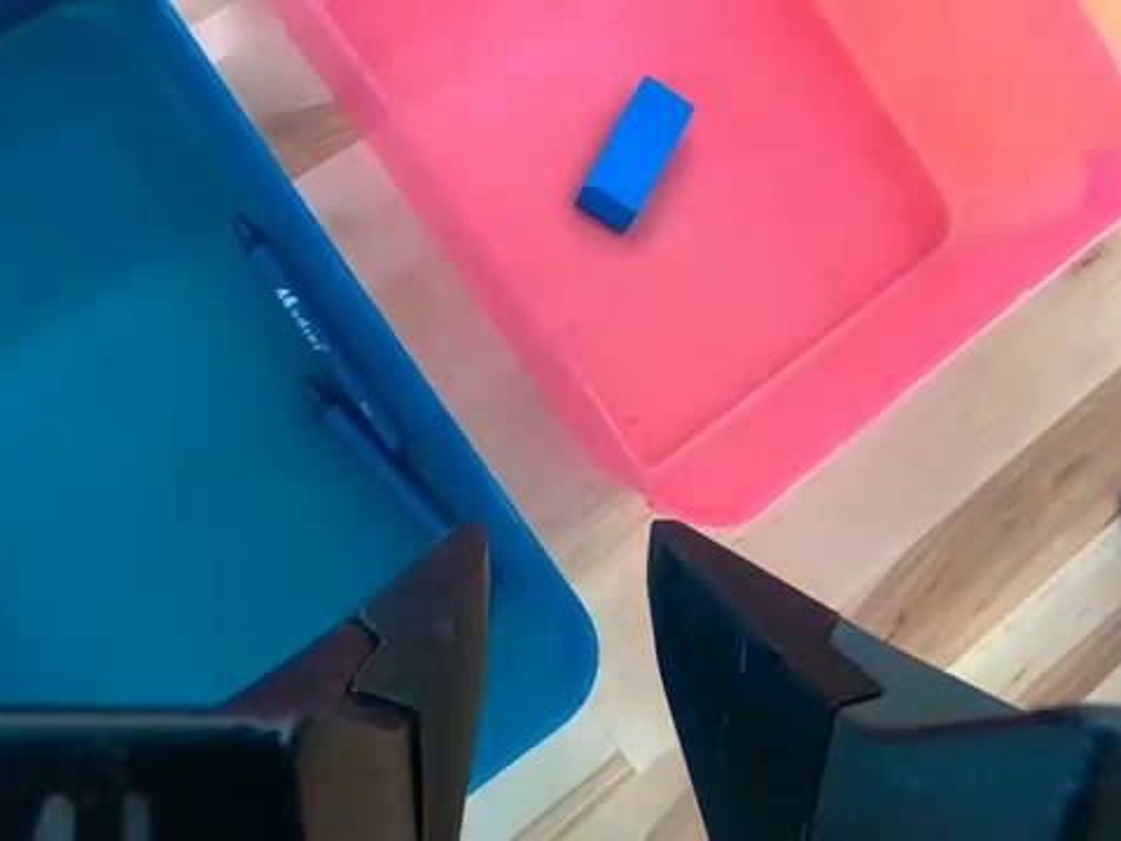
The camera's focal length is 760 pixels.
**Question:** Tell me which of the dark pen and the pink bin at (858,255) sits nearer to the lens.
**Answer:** The dark pen.

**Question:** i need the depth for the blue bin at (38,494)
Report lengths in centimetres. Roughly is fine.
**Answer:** I'd estimate 22 cm.

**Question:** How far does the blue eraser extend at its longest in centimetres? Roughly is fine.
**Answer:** around 5 cm

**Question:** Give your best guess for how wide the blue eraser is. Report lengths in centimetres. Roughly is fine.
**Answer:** Roughly 2 cm.

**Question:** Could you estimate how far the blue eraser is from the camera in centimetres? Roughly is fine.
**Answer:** Around 25 cm.

